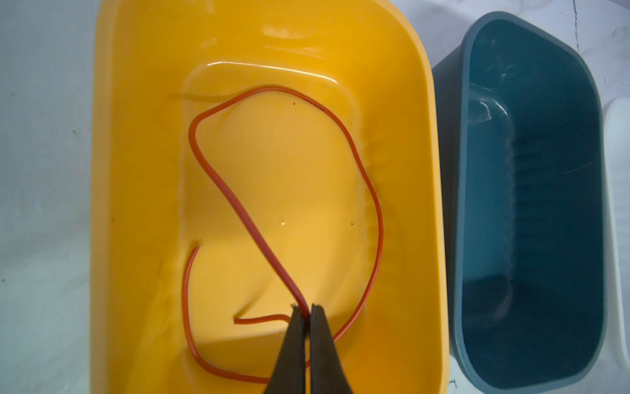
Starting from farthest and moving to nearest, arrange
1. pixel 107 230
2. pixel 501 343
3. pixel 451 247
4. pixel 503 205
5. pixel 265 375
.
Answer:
pixel 503 205 → pixel 501 343 → pixel 265 375 → pixel 451 247 → pixel 107 230

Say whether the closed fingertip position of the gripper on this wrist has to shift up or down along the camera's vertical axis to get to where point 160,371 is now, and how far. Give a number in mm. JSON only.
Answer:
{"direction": "down", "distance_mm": 36}

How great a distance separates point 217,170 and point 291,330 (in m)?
0.111

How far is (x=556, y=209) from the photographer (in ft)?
0.676

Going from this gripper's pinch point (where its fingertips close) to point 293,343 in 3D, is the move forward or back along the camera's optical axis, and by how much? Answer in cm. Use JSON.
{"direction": "back", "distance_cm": 2.6}

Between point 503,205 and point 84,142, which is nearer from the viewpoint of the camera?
point 84,142

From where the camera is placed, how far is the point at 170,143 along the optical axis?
0.451 ft

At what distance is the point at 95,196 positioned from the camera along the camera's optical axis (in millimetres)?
81

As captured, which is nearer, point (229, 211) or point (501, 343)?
point (229, 211)

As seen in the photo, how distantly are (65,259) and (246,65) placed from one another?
0.157 meters

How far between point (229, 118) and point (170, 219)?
0.239ft

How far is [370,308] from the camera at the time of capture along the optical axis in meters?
0.172

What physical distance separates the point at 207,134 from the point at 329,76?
0.329ft

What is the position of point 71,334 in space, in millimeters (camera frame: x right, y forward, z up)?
(-136, 126, -75)

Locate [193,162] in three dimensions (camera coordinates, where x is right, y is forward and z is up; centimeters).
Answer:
(-7.6, 14.6, 1.9)

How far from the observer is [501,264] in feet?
0.754

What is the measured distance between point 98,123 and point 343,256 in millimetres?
157

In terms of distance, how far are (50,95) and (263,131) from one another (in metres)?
0.123

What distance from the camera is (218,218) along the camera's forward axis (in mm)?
149

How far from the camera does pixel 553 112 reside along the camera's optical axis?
0.211 meters

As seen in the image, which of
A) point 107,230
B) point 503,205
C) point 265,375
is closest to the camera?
point 107,230

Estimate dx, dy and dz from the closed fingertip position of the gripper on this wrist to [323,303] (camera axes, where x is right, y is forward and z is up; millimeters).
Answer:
(11, 74, -27)

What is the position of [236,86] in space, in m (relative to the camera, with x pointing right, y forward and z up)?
(-0.052, 0.156, 0.071)

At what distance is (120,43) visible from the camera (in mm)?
90

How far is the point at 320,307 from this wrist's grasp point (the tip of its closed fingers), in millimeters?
10

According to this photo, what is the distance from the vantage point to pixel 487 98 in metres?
0.232

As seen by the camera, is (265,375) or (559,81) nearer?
(265,375)
